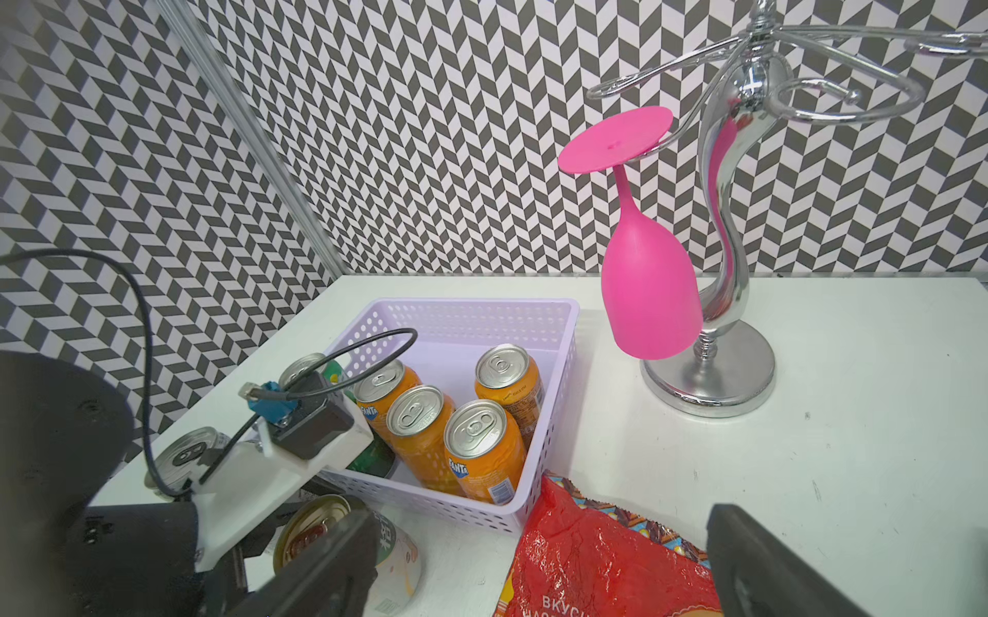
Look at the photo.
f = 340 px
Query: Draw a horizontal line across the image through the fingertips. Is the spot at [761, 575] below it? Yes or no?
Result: yes
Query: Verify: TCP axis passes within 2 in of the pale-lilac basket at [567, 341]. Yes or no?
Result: no
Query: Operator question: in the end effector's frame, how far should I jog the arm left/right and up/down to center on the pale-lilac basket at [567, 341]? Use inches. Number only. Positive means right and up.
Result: 2.1, -4.2
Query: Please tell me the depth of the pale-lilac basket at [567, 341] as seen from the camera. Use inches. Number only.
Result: 15.3
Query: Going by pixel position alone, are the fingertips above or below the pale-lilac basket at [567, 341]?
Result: below
